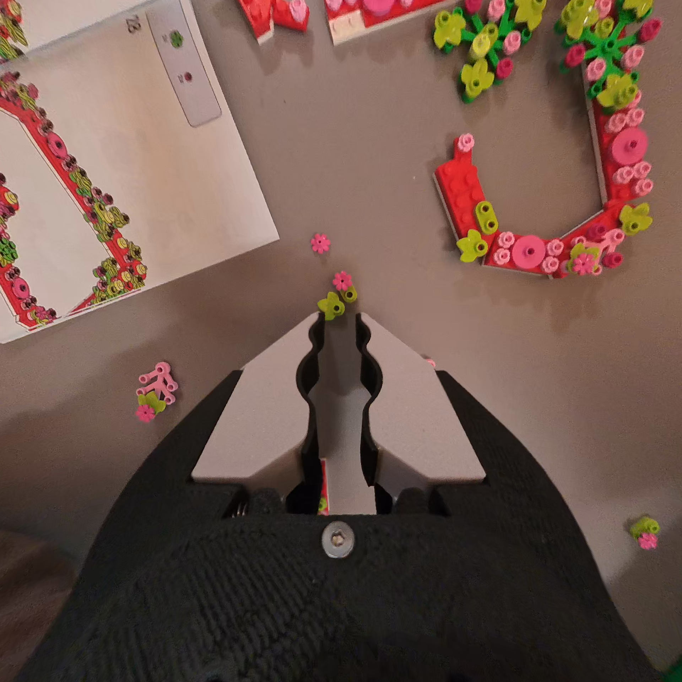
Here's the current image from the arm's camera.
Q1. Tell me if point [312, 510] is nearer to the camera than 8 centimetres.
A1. Nope

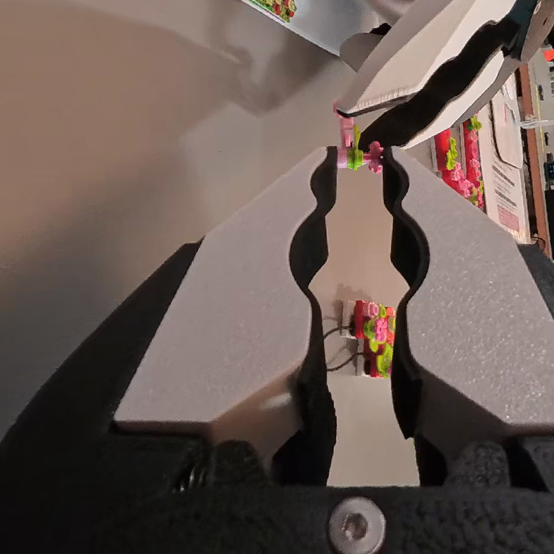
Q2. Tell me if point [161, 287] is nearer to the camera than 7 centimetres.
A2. Nope

